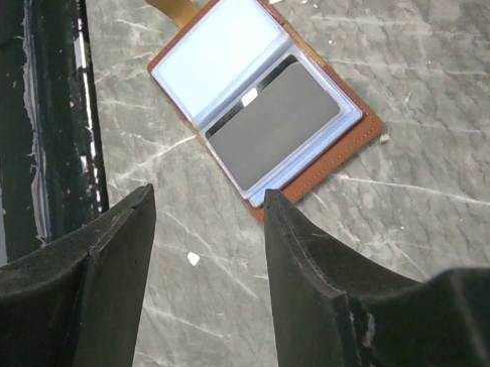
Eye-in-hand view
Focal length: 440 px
### Not the length, the width: how wide is the plain grey card? (Unit: cm)
4.6 cm

### In the real world, how long is the plain grey card? (Unit: cm)
8.5 cm

### Need depth of the plain grey card from the camera. (Unit: cm)
29.3 cm

